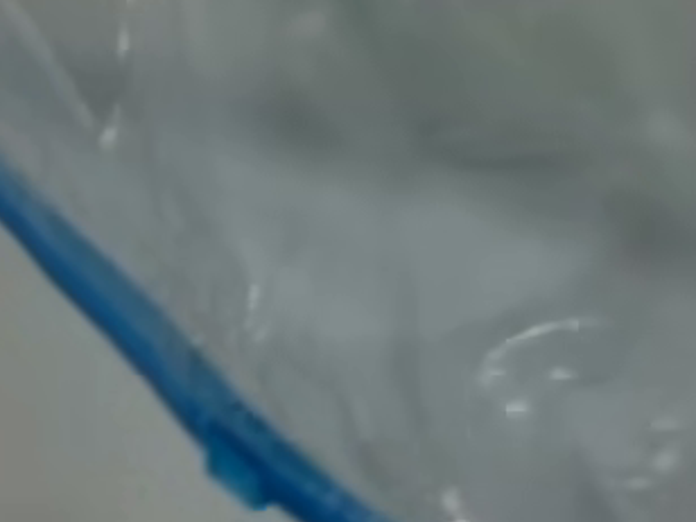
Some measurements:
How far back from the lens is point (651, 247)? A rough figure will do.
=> Its depth is about 0.16 m.
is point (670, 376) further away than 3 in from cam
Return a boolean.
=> true
